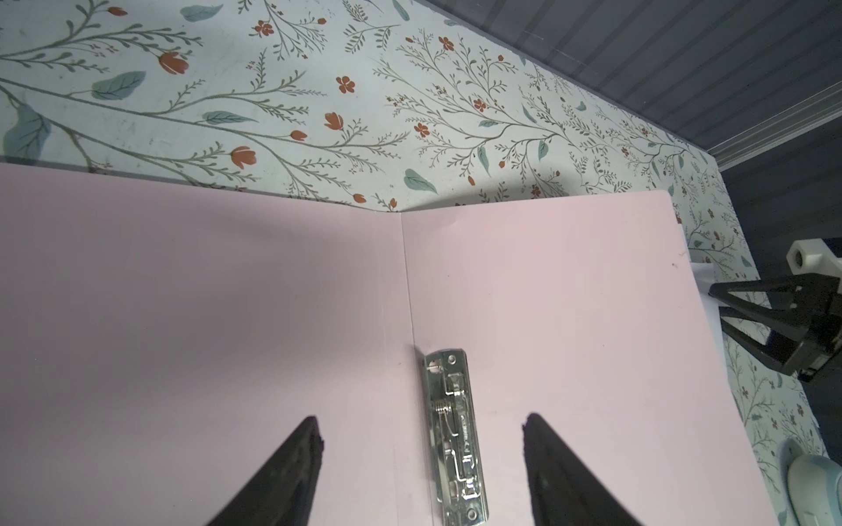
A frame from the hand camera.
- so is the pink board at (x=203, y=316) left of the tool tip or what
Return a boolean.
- True
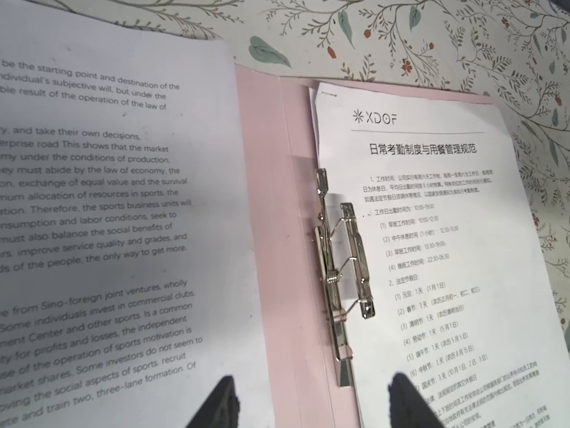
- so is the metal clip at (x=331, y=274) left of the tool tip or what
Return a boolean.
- False
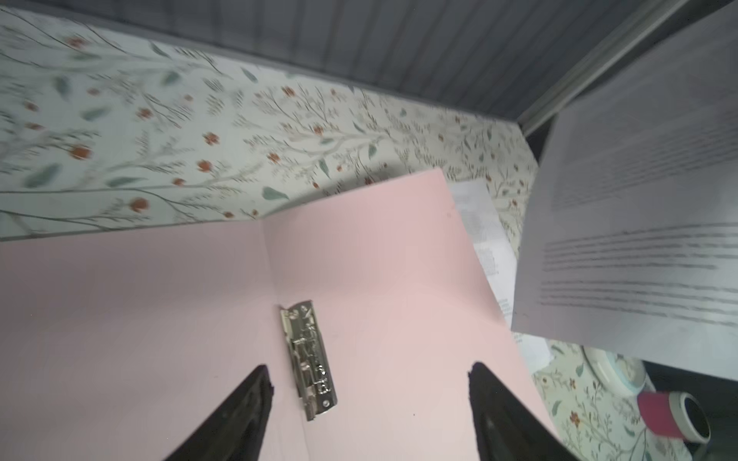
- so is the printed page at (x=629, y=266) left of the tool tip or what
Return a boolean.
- False
